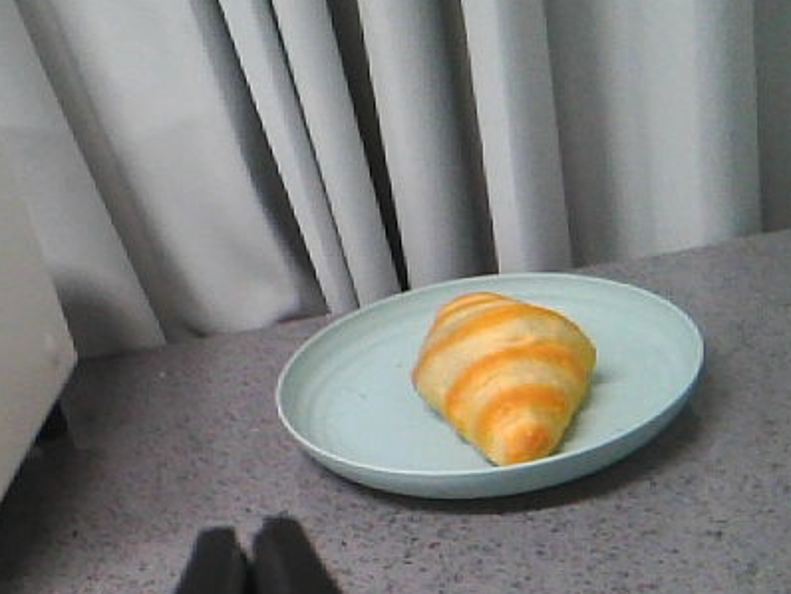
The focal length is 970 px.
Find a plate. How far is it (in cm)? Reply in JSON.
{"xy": [350, 406], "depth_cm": 50.5}
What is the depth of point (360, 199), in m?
0.601
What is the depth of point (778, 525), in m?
0.360
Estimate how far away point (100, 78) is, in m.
0.619
